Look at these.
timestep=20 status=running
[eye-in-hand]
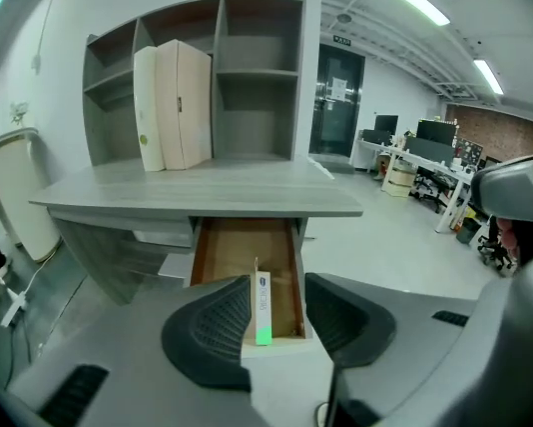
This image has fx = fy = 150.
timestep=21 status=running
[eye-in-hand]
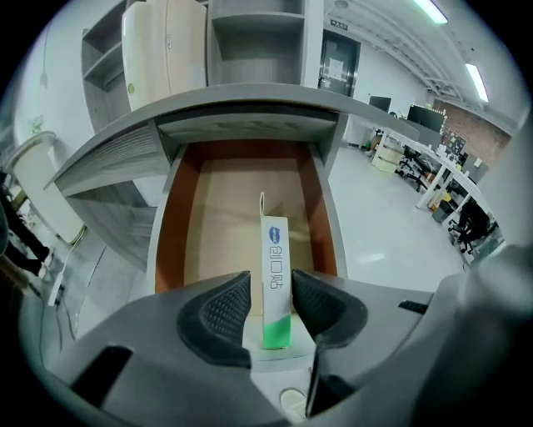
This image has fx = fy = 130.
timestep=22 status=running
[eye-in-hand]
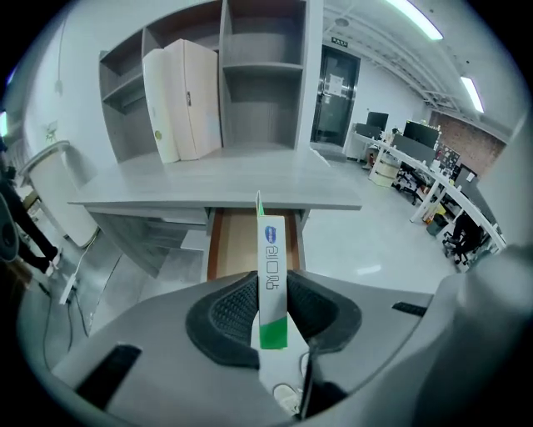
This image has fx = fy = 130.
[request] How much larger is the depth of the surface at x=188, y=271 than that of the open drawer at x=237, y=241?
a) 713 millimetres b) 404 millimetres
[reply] b)
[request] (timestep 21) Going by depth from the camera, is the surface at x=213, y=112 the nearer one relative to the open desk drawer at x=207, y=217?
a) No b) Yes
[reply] b)
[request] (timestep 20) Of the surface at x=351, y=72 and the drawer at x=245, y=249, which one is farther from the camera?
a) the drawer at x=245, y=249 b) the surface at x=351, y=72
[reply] b)
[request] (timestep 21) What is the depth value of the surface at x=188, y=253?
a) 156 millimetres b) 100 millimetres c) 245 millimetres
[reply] a)
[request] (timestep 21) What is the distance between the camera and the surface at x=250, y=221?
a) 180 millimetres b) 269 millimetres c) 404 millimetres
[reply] a)
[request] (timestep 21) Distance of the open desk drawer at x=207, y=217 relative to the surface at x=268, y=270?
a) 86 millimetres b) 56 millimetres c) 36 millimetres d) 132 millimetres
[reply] d)
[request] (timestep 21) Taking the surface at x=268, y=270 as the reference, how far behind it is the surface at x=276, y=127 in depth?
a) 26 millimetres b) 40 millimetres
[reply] b)
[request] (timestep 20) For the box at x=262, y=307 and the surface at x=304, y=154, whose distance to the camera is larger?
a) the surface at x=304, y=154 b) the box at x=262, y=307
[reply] a)
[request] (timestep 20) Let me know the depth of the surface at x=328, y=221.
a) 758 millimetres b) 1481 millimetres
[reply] b)
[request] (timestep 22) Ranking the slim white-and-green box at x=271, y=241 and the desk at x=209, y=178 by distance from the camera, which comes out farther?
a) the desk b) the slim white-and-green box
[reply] a)
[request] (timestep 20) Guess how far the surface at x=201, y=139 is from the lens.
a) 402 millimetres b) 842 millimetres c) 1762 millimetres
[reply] a)
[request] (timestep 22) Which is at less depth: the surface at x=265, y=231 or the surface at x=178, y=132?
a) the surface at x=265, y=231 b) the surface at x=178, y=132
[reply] a)
